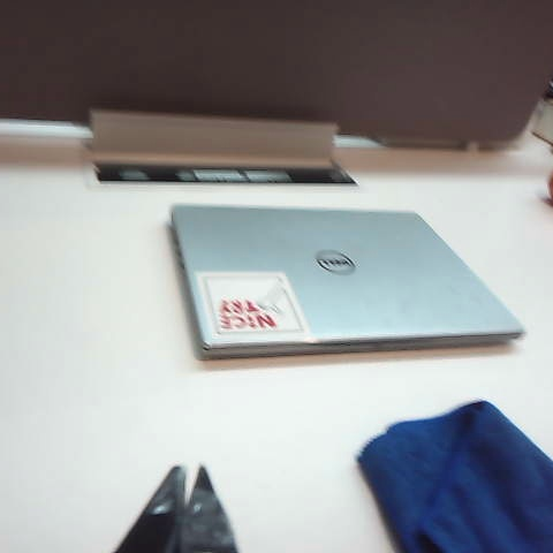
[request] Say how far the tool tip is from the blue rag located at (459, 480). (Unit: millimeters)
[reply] About 330 mm.
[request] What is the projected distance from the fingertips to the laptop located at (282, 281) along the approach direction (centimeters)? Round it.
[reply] About 38 cm.
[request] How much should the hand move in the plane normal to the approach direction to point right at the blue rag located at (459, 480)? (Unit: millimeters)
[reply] 159 mm right; 220 mm down.
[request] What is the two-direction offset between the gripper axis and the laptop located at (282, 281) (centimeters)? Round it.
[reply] 5 cm right; 17 cm down.
